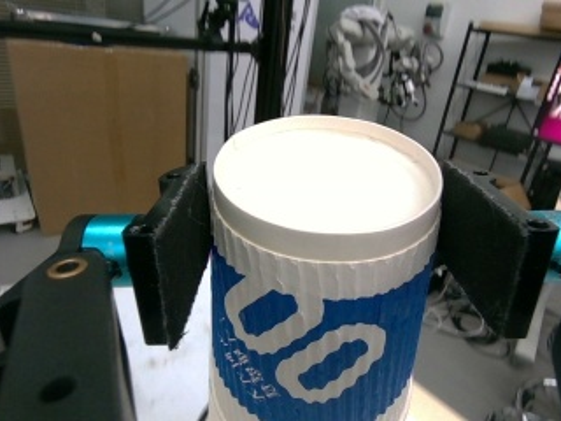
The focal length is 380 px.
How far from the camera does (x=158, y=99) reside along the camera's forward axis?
1.94 m

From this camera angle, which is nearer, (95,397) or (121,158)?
(95,397)

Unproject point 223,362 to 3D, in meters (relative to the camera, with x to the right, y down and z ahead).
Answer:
(-0.016, 0.042, 0.105)

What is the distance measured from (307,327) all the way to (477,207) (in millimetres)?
47

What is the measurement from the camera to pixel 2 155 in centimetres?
223.6

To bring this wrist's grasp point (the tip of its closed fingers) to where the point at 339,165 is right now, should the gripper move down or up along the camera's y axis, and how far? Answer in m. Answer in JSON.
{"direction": "up", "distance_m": 0.018}

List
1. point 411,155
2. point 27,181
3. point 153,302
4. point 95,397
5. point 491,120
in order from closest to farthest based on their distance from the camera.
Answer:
1. point 95,397
2. point 153,302
3. point 411,155
4. point 27,181
5. point 491,120

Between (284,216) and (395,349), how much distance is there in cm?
4.6

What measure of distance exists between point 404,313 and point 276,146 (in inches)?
2.23

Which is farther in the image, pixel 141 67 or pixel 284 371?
pixel 141 67

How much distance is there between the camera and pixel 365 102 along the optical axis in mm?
2972

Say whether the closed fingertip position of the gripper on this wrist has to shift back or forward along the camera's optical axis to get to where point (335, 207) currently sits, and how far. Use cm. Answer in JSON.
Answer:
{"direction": "back", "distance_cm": 2.4}

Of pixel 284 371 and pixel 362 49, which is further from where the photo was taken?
pixel 362 49

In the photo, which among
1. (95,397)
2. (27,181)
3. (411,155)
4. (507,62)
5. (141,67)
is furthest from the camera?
(507,62)

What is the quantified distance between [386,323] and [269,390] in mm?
35

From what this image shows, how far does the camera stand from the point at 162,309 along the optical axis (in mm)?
78

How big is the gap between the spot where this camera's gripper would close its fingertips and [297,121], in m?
0.04

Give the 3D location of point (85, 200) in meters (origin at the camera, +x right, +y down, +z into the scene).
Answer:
(-0.989, -0.049, 1.958)

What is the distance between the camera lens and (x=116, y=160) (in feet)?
6.39

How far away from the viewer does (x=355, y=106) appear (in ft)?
9.89

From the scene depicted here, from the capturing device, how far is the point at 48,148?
1.77 metres

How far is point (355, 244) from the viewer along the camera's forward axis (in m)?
0.08

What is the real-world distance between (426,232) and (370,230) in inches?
0.68

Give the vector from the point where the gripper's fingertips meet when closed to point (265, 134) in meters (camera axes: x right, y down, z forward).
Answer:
(-0.017, -0.030, 0.005)

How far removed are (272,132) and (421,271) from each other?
0.06 metres

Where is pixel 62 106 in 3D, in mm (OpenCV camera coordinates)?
(-971, -466, 1721)

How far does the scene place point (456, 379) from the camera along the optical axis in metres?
1.46
